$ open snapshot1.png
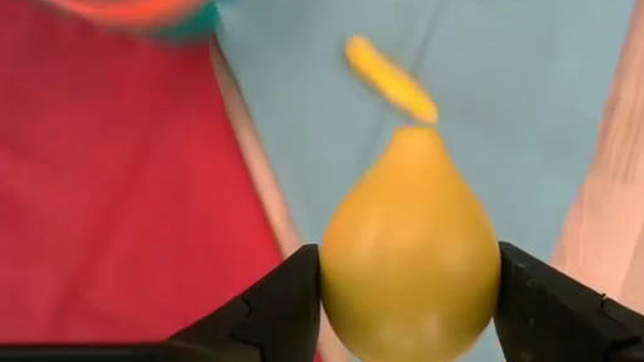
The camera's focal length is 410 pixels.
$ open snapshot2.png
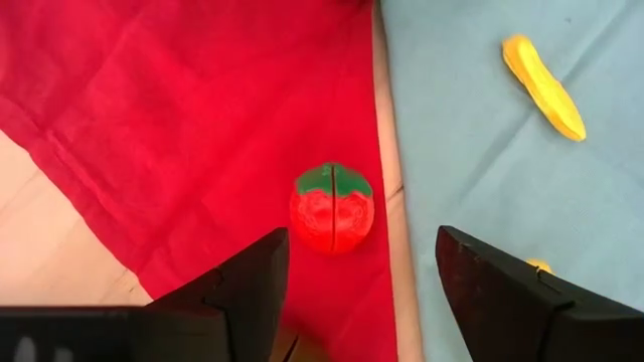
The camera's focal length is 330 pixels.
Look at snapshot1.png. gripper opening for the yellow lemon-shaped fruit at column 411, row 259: 4.3 cm
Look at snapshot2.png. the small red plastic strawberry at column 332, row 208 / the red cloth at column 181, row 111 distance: 12.1 cm
